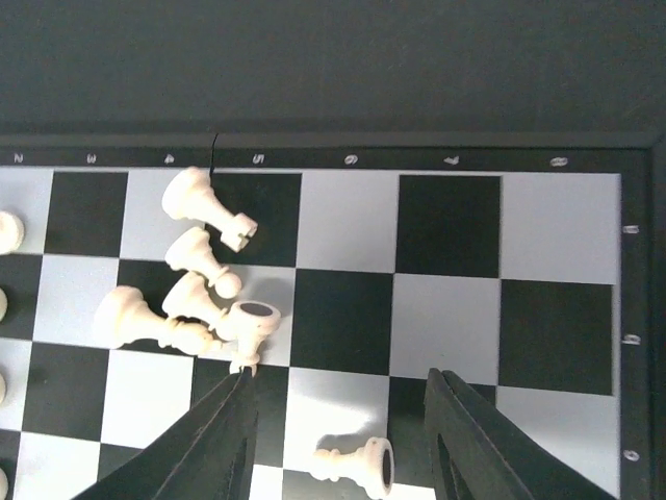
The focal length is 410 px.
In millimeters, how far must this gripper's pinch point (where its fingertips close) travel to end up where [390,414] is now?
35

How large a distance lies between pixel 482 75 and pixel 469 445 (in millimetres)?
126

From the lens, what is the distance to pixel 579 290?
0.118 m

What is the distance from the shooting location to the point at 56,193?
0.150 m

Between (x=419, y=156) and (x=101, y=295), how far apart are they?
11.9 cm

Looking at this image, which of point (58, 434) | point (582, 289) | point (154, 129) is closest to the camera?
point (582, 289)

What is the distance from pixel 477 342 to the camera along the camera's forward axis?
12.1 cm

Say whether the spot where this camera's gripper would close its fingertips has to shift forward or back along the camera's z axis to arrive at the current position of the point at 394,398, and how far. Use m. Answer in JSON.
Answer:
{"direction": "forward", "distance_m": 0.028}

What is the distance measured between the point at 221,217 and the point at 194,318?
3.4 cm

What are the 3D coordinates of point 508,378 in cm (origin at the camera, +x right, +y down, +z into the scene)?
(5.3, 3.7, 11.9)

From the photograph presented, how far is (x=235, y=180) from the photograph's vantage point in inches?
5.44

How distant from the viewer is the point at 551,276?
0.119m

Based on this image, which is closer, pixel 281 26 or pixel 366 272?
pixel 366 272

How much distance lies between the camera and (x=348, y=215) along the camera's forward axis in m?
0.131

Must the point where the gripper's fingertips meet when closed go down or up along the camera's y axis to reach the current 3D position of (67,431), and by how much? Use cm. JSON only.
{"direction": "down", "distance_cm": 2.9}

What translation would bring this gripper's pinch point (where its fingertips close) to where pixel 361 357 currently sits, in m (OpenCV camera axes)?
(0.007, 0.000, 0.030)

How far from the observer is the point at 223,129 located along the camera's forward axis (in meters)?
0.156

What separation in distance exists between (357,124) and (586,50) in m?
0.082

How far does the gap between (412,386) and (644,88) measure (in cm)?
12.5

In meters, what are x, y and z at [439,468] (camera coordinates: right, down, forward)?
(0.022, 0.044, 0.082)

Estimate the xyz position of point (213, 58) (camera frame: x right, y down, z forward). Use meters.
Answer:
(-0.046, -0.076, 0.160)

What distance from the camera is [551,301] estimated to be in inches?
4.67

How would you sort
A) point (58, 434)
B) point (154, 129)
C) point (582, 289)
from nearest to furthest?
point (582, 289)
point (58, 434)
point (154, 129)

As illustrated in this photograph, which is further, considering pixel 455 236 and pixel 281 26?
pixel 281 26

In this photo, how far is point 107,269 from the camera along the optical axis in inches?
5.63

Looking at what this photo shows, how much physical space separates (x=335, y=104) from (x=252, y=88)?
34 mm
